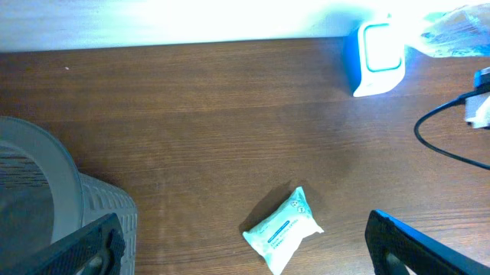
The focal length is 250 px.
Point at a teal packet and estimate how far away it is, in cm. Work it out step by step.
Location: (274, 237)
Edges: (260, 254), (311, 211)
Apparent size = √((311 - 260)² + (254 - 211)²) = 67 px
True size ≈ 11.2 cm
Distance from the camera = focal length · true size / apparent size = 250 · 11.2 / 67 = 41.8 cm
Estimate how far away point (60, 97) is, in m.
0.47
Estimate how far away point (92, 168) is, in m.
0.45
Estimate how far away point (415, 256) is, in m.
0.07
